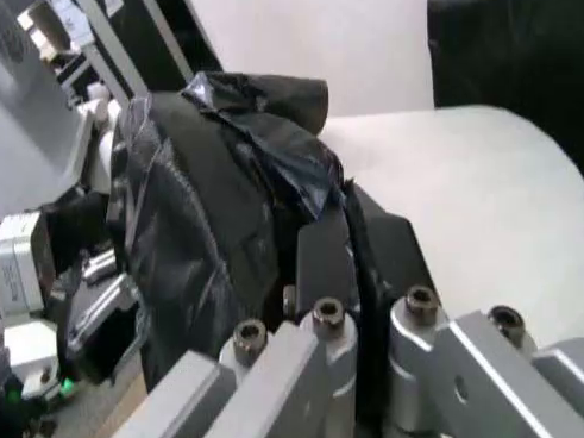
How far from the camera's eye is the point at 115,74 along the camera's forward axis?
44.83 inches

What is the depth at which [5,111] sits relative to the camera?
1.328 metres

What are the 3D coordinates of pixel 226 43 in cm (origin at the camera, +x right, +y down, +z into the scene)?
(-14.1, -28.4, 82.7)

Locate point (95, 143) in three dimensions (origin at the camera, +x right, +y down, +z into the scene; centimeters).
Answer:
(-89.0, -25.8, 176.6)

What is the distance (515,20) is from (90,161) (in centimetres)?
176.1

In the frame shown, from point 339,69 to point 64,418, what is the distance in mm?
906

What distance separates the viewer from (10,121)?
135.0 cm

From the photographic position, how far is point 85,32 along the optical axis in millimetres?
1067

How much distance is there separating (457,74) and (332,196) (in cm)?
29.3

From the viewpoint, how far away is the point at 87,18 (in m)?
1.060

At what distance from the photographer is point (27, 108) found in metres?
1.454

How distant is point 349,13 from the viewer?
1.712 feet

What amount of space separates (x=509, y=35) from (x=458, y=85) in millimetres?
63

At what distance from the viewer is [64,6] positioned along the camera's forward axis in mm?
1028

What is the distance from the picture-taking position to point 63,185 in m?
1.509

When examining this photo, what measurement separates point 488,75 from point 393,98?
21.3cm

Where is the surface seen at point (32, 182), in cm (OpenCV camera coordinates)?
(-96.9, -10.2, 146.1)
